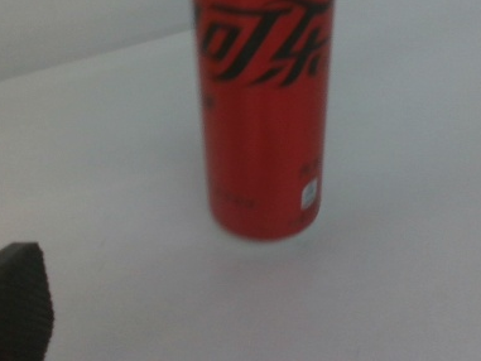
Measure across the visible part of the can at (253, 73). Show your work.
Actual size ≈ 5.2 cm
Opposite edges: (200, 73), (327, 73)
Size in pixels = 327 - 200 = 127 px
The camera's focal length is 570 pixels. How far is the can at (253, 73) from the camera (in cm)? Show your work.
Distance = focal length × actual size / size in pixels = 570 × 5.2 / 127 = 23.3 cm
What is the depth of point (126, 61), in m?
0.43
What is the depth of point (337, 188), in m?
0.31
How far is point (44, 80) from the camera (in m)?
0.41
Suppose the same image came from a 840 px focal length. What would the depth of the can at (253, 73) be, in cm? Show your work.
Distance = focal length × actual size / size in pixels = 840 × 5.2 / 127 = 34.4 cm
